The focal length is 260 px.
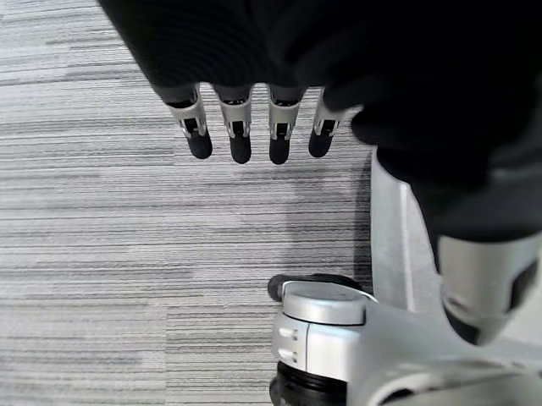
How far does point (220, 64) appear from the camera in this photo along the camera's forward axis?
0.211ft

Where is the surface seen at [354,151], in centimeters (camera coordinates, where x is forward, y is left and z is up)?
(60.7, -17.8, 15.2)

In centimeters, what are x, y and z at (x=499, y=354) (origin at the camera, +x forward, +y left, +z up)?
(23.6, -19.9, -12.2)

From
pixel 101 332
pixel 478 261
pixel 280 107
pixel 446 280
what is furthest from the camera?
pixel 101 332

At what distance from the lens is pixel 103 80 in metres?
0.641

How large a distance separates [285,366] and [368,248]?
0.384 meters

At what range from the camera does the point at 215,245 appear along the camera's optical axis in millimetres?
591

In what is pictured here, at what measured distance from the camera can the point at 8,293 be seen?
589 millimetres

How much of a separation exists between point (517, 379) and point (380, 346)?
8.7 cm

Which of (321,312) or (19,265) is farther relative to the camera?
(19,265)

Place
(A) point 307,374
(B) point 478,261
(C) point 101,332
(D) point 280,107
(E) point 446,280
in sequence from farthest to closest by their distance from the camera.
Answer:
(C) point 101,332 → (A) point 307,374 → (D) point 280,107 → (E) point 446,280 → (B) point 478,261

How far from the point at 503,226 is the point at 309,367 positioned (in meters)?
0.194

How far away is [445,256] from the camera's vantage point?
138 millimetres

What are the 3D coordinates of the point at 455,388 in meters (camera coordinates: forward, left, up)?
(0.181, -0.122, -0.117)

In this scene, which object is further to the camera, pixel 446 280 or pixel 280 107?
pixel 280 107

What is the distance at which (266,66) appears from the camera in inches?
2.54

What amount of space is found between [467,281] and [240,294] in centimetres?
48.9

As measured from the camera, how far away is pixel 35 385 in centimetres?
56.8

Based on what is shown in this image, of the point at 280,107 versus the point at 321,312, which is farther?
the point at 321,312

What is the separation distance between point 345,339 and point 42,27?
989mm

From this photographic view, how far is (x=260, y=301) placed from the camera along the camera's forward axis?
0.575m

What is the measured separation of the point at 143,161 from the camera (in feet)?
2.017

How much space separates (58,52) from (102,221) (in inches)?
17.67
